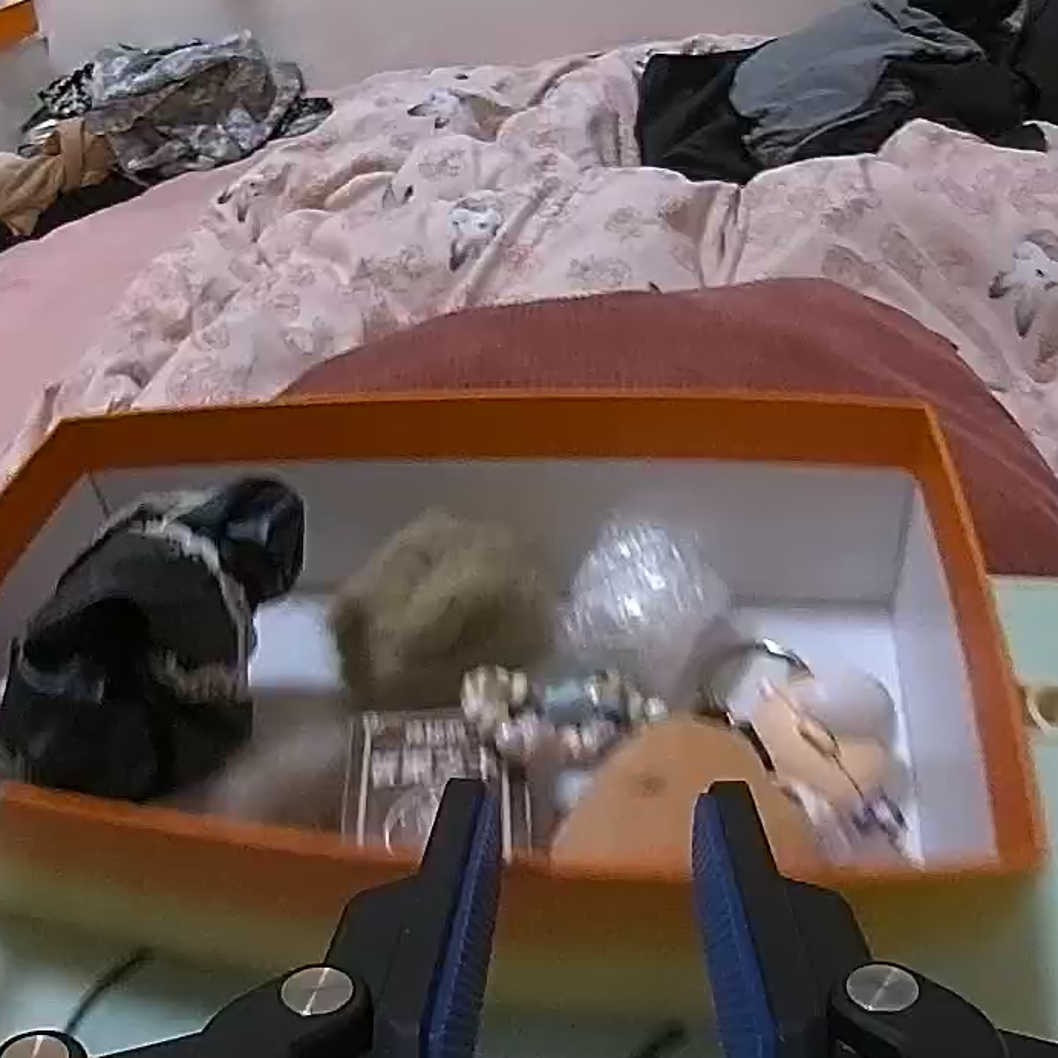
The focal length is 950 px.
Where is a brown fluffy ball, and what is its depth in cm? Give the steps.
Pixel: (443, 605)
Edge pixels: (337, 661), (537, 559)
Size in the image = √((537 − 337)² + (661 − 559)²) = 225 px
Actual size ≈ 5.5 cm
Depth = focal length × actual size / size in the image = 950 × 5.5 / 225 = 23.2 cm
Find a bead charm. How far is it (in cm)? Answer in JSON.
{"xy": [558, 712], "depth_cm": 20.3}
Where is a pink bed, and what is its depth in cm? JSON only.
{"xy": [749, 238], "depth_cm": 64.0}
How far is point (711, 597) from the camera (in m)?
0.229
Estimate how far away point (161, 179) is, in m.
1.236
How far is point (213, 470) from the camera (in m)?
0.247
